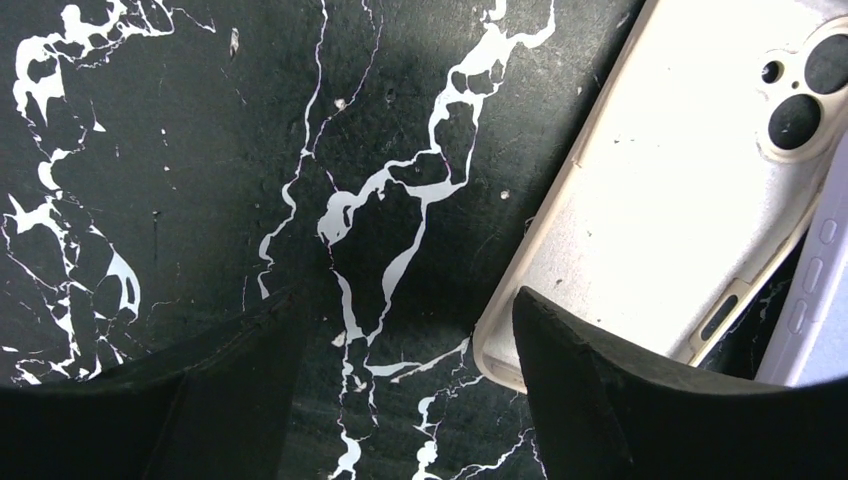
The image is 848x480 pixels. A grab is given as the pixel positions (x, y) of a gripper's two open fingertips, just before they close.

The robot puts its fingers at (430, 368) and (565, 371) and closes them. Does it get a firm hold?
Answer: Yes

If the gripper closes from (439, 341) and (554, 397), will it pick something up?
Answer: No

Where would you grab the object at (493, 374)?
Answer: [[484, 394], [512, 338]]

